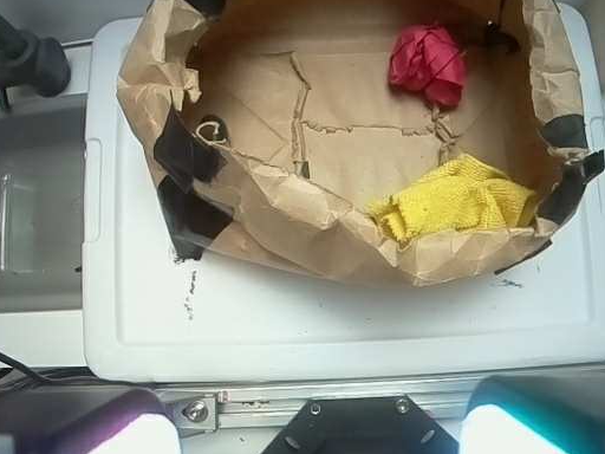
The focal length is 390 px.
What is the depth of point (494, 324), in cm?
29.0
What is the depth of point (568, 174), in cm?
19.2
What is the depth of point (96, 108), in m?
0.30
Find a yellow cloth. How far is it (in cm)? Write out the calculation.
Pixel: (466, 195)
Edges: (366, 209), (521, 185)
Apparent size = √((521 − 366)² + (209 − 185)²) = 157 px
Physical size ≈ 10.2 cm
Distance from the camera = focal length × physical size ÷ apparent size = 390 × 10.2 ÷ 157 = 25.3 cm
